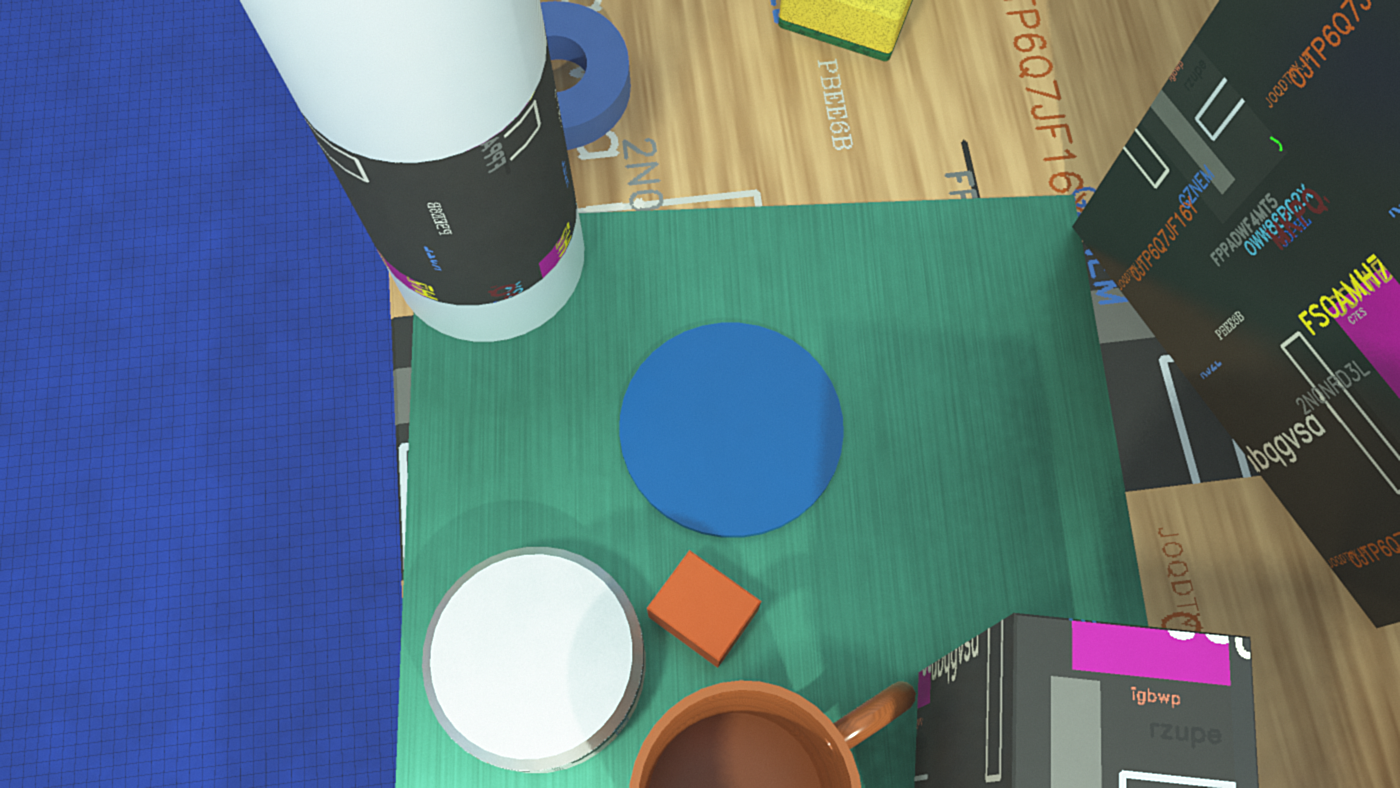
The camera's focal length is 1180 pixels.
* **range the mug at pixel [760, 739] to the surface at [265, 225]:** 48.9 inches
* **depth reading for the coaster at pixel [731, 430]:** 20.3 inches
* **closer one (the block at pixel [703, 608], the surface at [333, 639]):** the block at pixel [703, 608]
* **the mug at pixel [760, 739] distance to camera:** 18.6 inches
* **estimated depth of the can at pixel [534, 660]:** 17.7 inches
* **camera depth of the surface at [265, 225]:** 59.5 inches
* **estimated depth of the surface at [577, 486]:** 20.1 inches
